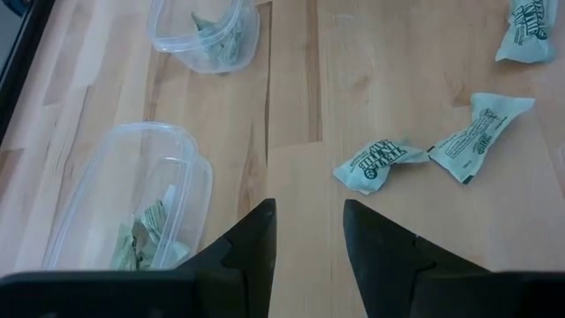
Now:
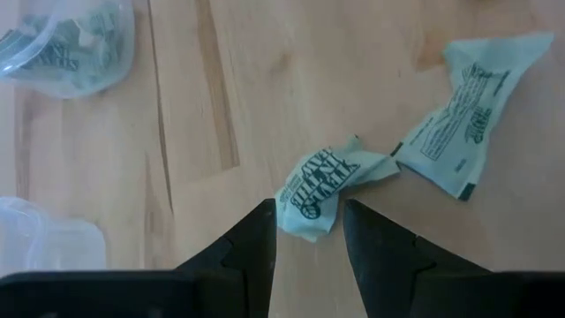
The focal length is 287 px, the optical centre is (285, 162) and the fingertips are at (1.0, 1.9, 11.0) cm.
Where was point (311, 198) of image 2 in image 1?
[373, 165]
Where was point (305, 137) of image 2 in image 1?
[372, 131]
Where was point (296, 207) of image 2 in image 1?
[361, 169]
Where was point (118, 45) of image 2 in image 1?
[241, 43]
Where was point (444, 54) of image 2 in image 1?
[471, 99]
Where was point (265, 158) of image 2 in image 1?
[341, 139]
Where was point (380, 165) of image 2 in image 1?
[419, 155]
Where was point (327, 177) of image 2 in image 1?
[385, 154]
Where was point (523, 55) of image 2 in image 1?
[516, 109]
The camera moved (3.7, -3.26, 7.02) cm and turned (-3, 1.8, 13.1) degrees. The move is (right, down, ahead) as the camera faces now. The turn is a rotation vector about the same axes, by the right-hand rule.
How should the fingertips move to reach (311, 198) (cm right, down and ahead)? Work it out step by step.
In image 1: (373, 165)
Lens distortion: small
Corrected for the turn = (373, 165) rotated by (3, -1.8, -13.1) degrees = (360, 131)
Shift in y = 131 - 198 = -67 px
Pixels from centre = 131 - 162 = -31 px
Depth = (focal length · move down - pixels from centre · move ahead) / shift = (287 · (-3.26) - (-31) · 7.02) / (-67) = (-935.62 - (-217.62)) / (-67) = -718 / (-67) = 10.7 cm
Right of the camera = (x - centre x) · depth / focal length = (311 - 285) · 10.7 / 287 = 1.0 cm
Down from the camera = (y - centre y) · depth / focal length = (198 - 162) · 10.7 / 287 = 1.3 cm
From the fingertips = (right, down, depth) - fingertips = (1.0, 1.3, 10.7) - (1.0, 1.9, 11.0) = (0.0, -0.6, -0.3) cm
If I closed now, would that point be between the fingertips? yes
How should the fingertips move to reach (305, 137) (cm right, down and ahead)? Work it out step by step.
In image 1: (372, 131)
Lens distortion: small
Corrected for the turn = (372, 131) rotated by (3, -1.8, -13.1) degrees = (352, 98)
Shift in x = 352 - 305 = 47 px
Pixels from centre = 352 - 285 = 67 px
Depth = (focal length · move right - pixels from centre · move ahead) / shift = (287 · 3.7 - 67 · 7.02) / 47 = (1061.9 - 470.34) / 47 = 591.56 / 47 = 12.6 cm
Right of the camera = (x - centre x) · depth / focal length = (305 - 285) · 12.6 / 287 = 0.9 cm
Down from the camera = (y - centre y) · depth / focal length = (137 - 162) · 12.6 / 287 = -1.1 cm
From the fingertips = (right, down, depth) - fingertips = (0.9, -1.1, 12.6) - (1.0, 1.9, 11.0) = (-0.1, -3.0, 1.6) cm
If I closed now, would that point be between the fingertips? no
